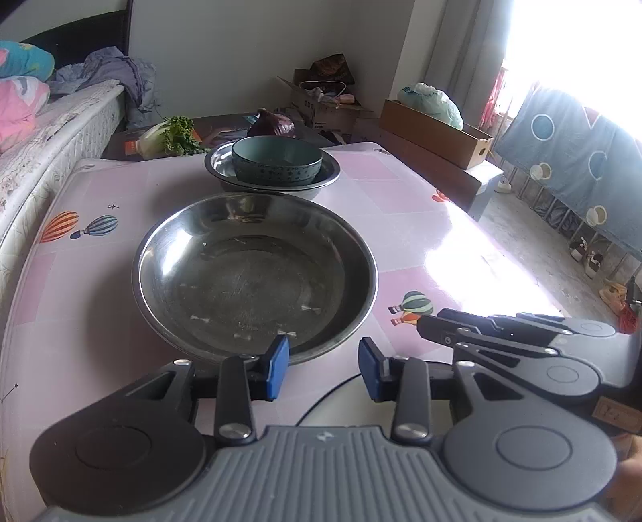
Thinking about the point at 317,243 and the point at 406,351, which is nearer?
the point at 406,351

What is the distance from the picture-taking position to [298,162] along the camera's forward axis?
0.377 metres

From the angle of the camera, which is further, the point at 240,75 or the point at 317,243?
the point at 240,75

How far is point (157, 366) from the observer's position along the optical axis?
0.184 metres

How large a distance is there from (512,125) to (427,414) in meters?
2.670

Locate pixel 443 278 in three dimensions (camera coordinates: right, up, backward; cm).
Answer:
(13.3, -0.4, -31.7)

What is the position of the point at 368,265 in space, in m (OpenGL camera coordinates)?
(0.038, 0.007, -0.251)

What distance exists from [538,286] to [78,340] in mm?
531

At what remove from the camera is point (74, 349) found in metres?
0.170

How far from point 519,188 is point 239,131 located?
2.345 meters

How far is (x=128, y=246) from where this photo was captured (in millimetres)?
261

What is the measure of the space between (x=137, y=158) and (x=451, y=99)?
4.843 ft

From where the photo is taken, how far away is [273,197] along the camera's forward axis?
0.963 ft

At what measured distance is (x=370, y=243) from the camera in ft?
1.108

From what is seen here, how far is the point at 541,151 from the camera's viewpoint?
1.729 m

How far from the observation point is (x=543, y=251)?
1.519m

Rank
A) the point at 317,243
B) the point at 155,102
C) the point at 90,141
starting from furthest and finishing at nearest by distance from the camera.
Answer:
the point at 155,102, the point at 90,141, the point at 317,243

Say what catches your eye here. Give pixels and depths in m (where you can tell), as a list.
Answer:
- white plate [341, 402]
- steel bowl [273, 179]: 0.317 m
- wide steel plate [257, 277]: 0.260 m
